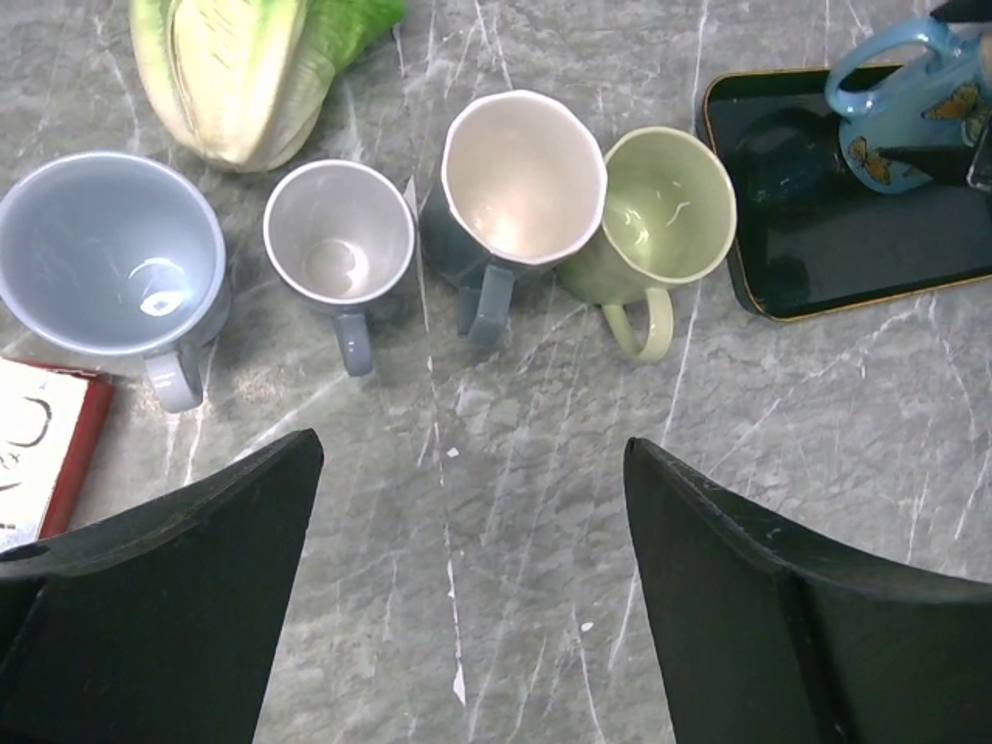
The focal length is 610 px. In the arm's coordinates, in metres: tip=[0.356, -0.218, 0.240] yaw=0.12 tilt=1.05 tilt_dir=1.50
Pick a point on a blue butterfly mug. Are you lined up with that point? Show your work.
Blue butterfly mug: at (932, 101)
Going straight down, the gripper lands at: (370, 454)
Offset right in the image ≈ 0.353 m
Offset up in the image ≈ 0.239 m
Image right, in the arm's axes = (cos(yaw), sin(yaw)) = (cos(0.12), sin(0.12)) = (0.993, 0.120)
Image up, in the arm's axes = (-sin(yaw), cos(yaw)) = (-0.120, 0.993)
Move = offset right × image right + offset up × image up = 0.353 × (0.993, 0.120) + 0.239 × (-0.120, 0.993) = (0.322, 0.280) m
Goal = tip + move = (0.356, -0.218) + (0.322, 0.280) = (0.678, 0.062) m
Length of the move = √(0.322² + 0.280²) = 0.427 m
Lined up (within 0.02 m)? 0.427 ≥ 0.02, so no
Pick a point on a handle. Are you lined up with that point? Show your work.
Handle: at (656, 344)
Going straight down, the gripper lands at: (370, 454)
Offset right in the image ≈ 0.143 m
Offset up in the image ≈ 0.061 m
Image right, in the arm's axes = (cos(yaw), sin(yaw)) = (cos(0.12), sin(0.12)) = (0.993, 0.120)
Image up, in the arm's axes = (-sin(yaw), cos(yaw)) = (-0.120, 0.993)
Move = offset right × image right + offset up × image up = 0.143 × (0.993, 0.120) + 0.061 × (-0.120, 0.993) = (0.135, 0.078) m
Goal = tip + move = (0.356, -0.218) + (0.135, 0.078) = (0.491, -0.140) m
Length of the move = √(0.135² + 0.078²) = 0.156 m
Lined up (within 0.02 m)? 0.156 ≥ 0.02, so no
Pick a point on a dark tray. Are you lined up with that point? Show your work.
Dark tray: at (842, 247)
Going straight down, the gripper lands at: (370, 454)
Offset right in the image ≈ 0.354 m
Offset up in the image ≈ 0.164 m
Image right, in the arm's axes = (cos(yaw), sin(yaw)) = (cos(0.12), sin(0.12)) = (0.993, 0.120)
Image up, in the arm's axes = (-sin(yaw), cos(yaw)) = (-0.120, 0.993)
Move = offset right × image right + offset up × image up = 0.354 × (0.993, 0.120) + 0.164 × (-0.120, 0.993) = (0.332, 0.205) m
Goal = tip + move = (0.356, -0.218) + (0.332, 0.205) = (0.688, -0.013) m
Length of the move = √(0.332² + 0.205²) = 0.390 m
Lined up (within 0.02 m)? 0.390 ≥ 0.02, so no
